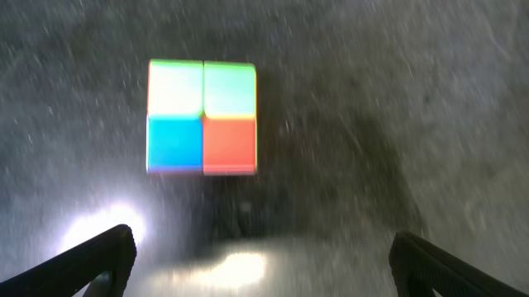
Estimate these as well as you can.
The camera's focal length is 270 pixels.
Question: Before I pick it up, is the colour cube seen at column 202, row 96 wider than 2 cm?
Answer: Yes.

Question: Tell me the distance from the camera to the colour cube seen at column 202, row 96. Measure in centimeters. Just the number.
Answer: 12.3

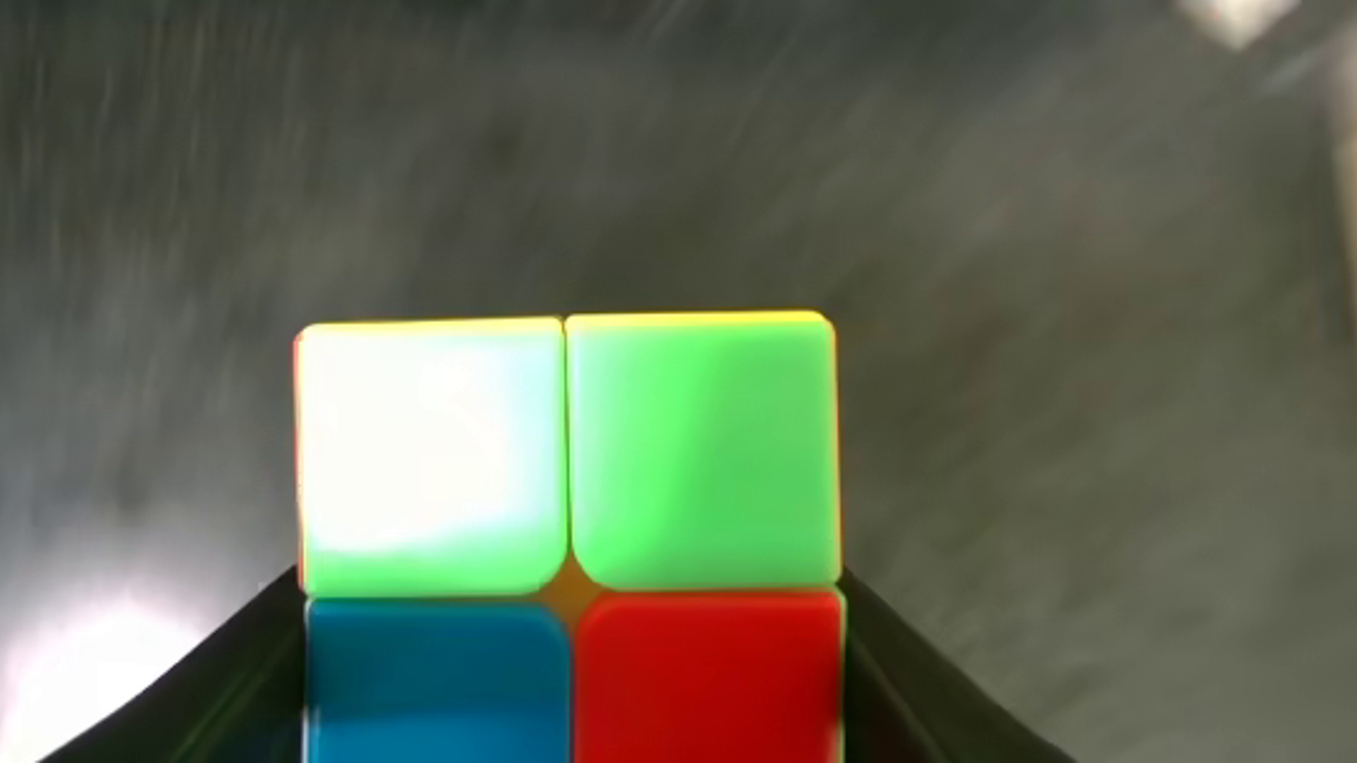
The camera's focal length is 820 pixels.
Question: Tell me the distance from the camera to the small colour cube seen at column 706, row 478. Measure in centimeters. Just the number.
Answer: 7.8

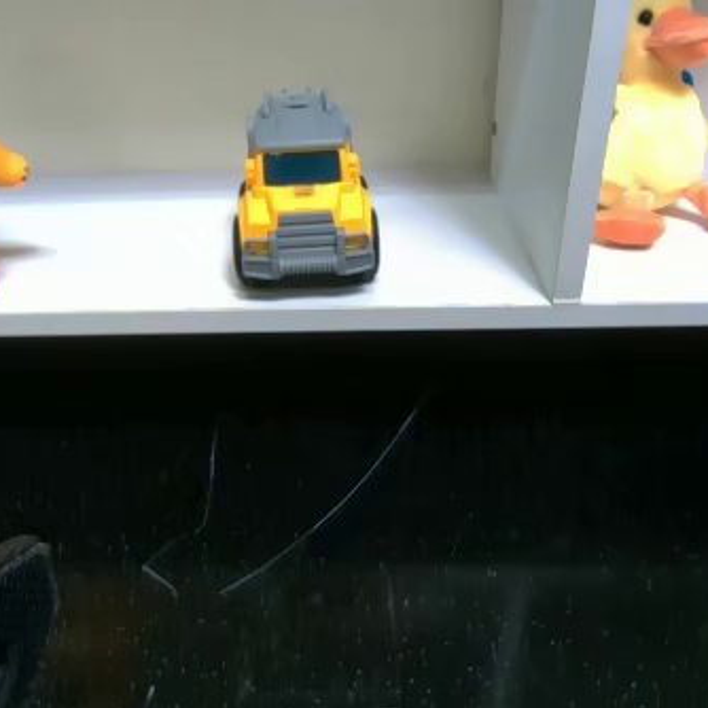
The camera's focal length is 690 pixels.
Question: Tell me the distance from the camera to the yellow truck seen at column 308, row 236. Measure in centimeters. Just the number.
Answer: 28.2

